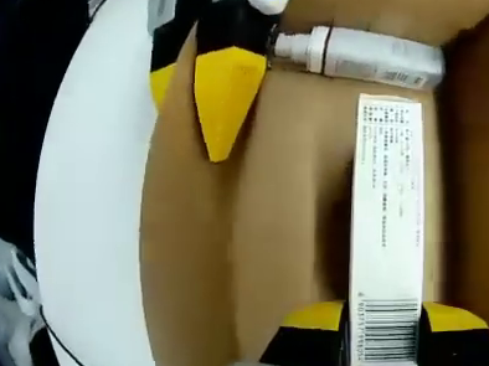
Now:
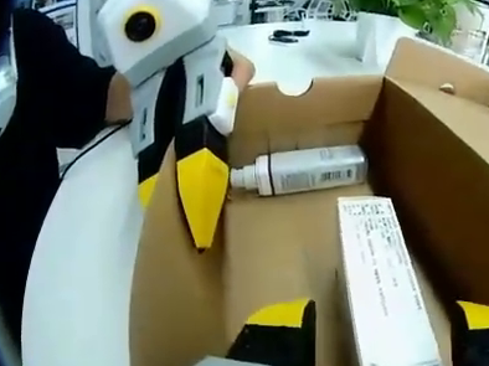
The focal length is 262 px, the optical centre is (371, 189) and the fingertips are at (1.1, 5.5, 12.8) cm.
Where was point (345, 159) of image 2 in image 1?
[420, 63]
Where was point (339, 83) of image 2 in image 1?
out of view
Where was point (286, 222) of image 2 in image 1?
[326, 113]
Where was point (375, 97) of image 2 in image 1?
[487, 11]
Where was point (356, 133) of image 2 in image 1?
[446, 38]
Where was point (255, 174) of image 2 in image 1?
[306, 46]
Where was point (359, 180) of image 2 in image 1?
[424, 89]
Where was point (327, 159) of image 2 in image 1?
[398, 55]
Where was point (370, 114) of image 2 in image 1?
[472, 26]
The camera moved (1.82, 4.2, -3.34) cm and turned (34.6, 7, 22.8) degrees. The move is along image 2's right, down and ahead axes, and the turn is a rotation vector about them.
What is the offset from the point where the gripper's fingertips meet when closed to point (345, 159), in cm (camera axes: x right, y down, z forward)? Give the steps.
Same point in image 1: (420, 63)
Lens distortion: too large to triangulate
Depth ≈ 21.4 cm
Right of the camera = (x − centre x) × depth / focal length = (345 − 371) × 21.4 / 262 = -2.1 cm
Down from the camera = (y − centre y) × depth / focal length = (159 − 189) × 21.4 / 262 = -2.5 cm
Offset = (right, down, depth) − fingertips = (-2.1, -2.5, 21.4) − (1.1, 5.5, 12.8) = (-3.2, -8.0, 8.6) cm
Between the fingers? no
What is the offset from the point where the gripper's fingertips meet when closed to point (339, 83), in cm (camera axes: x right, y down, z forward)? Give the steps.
Same point in image 1: out of view, so can't triangulate
Depth ≈ 19.5 cm
Right of the camera ≈ -2.5 cm
Down from the camera ≈ -8.4 cm
Offset = (right, down, depth) − fingertips = (-2.5, -8.4, 19.5) − (1.1, 5.5, 12.8) = (-3.6, -13.9, 6.7) cm
Between the fingers? no
